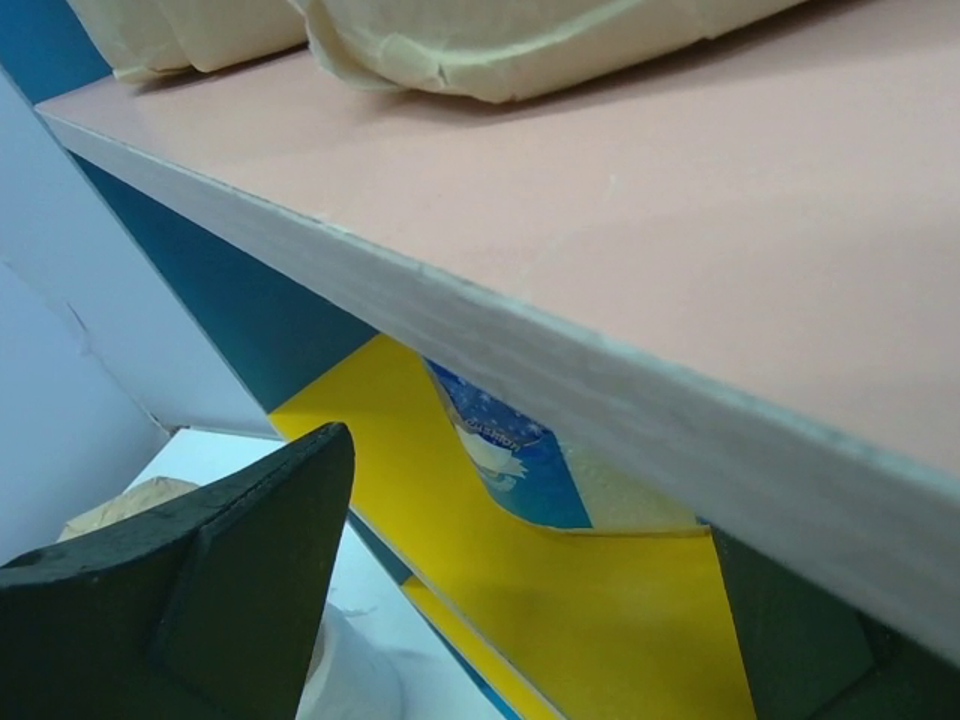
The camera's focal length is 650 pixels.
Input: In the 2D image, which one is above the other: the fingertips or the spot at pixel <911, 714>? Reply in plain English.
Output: In the 2D image, the fingertips are above the spot at pixel <911, 714>.
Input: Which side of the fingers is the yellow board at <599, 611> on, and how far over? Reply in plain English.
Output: From here, 1.8 cm to the right.
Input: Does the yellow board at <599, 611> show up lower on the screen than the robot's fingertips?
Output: Yes.
